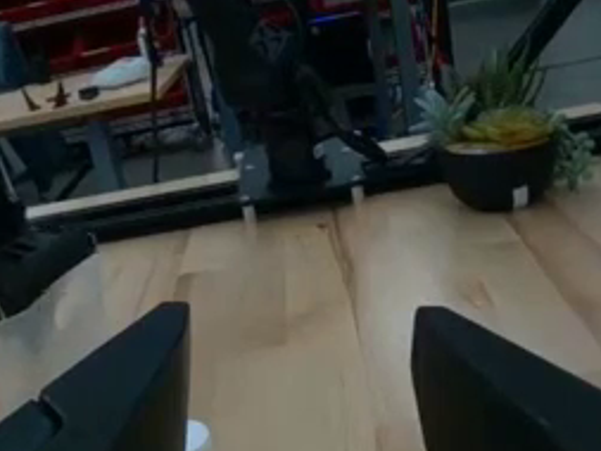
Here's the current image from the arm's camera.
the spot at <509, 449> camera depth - 7.9cm.
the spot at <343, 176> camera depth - 77.7cm.
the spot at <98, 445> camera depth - 6.5cm.
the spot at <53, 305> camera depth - 49.1cm.
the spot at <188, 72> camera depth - 258.6cm.
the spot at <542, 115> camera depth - 66.4cm.
